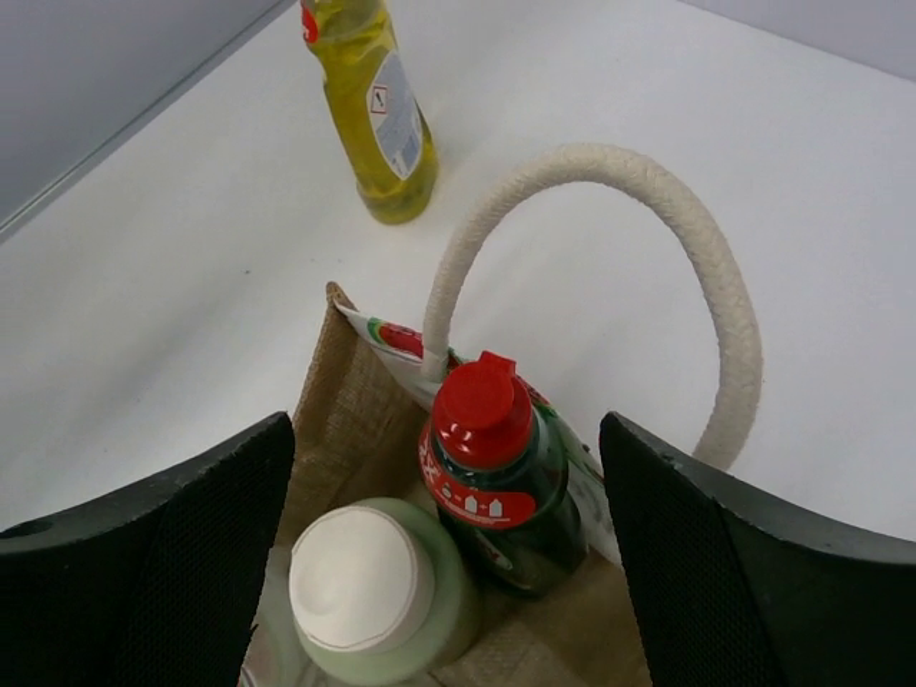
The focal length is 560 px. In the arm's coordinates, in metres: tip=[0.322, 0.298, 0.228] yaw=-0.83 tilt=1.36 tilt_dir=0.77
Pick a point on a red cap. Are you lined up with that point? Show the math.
Red cap: at (483, 414)
Spot straight below the gripper: (453, 443)
Gap right in the image ≈ 0.009 m
Gap up in the image ≈ 0.005 m
Image right, in the arm's axes = (cos(yaw), sin(yaw)) = (cos(-0.83), sin(-0.83)) = (0.675, -0.738)
Image up, in the arm's axes = (-sin(yaw), cos(yaw)) = (0.738, 0.675)
Move = gap right × image right + gap up × image up = 0.009 × (0.675, -0.738) + 0.005 × (0.738, 0.675) = (0.010, -0.003) m
Goal = tip + move = (0.322, 0.298) + (0.010, -0.003) = (0.332, 0.295) m
Distance to move = √(0.010² + (-0.003)²) = 0.010 m
Lined up (within 0.02 m)? 0.010 < 0.02, so yes
